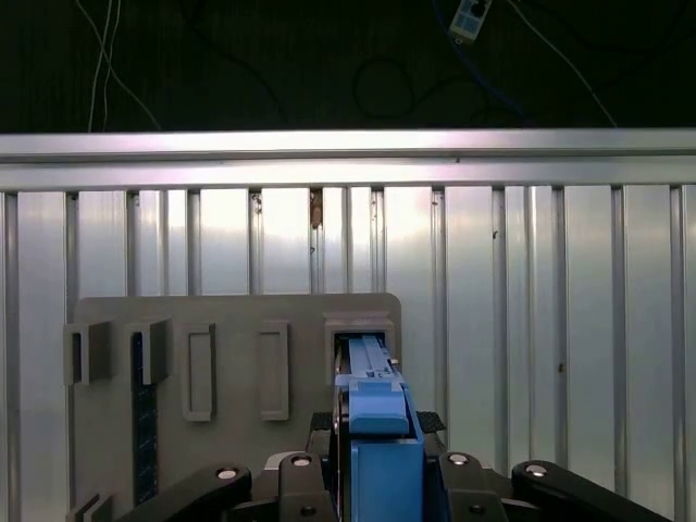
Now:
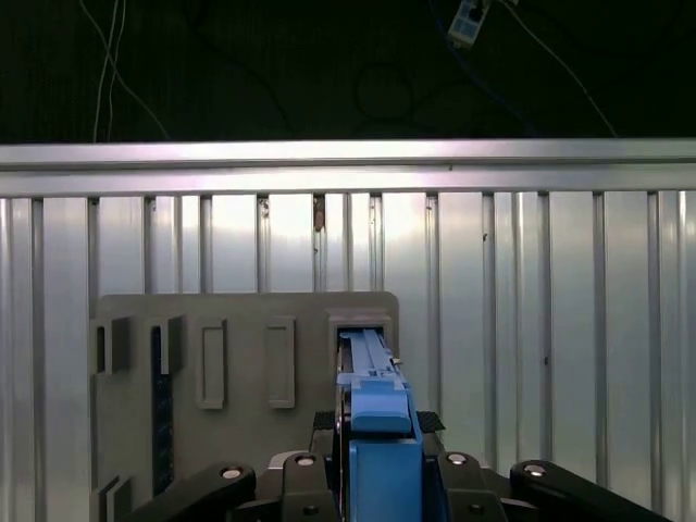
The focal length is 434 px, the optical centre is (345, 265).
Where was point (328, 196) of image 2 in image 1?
[326, 190]
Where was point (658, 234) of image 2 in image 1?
[681, 231]
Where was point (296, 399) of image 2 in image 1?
[290, 410]
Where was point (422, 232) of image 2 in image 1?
[427, 229]
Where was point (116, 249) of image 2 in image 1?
[97, 248]
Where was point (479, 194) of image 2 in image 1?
[488, 188]
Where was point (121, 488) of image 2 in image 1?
[100, 508]
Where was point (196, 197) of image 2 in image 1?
[183, 191]
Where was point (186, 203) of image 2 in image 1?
[172, 198]
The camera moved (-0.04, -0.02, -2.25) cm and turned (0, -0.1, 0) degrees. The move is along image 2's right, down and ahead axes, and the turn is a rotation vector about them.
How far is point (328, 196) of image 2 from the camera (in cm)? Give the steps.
In image 1: (326, 190)
Lens distortion: small
With the camera's turn undone = (326, 190) rotated by (0, 0.1, 0) degrees = (327, 190)
Disparity in y = 190 - 196 = -6 px, too small to triangulate
Estimated depth: about 30.1 cm
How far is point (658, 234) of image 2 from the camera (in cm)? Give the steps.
In image 1: (681, 231)
Lens distortion: small
With the camera's turn undone = (681, 231) rotated by (0, 0.1, 0) degrees = (682, 231)
Disparity in x = 682 - 658 = 24 px
Pixels from centre = 682 - 345 = 337 px
Depth = (focal length * move right - pixels from centre * move ahead) / disparity = (434 * (-0.04) - 337 * (-2.25)) / 24 = (-17.36 - (-758.25)) / 24 = 740.89 / 24 = 30.9 cm
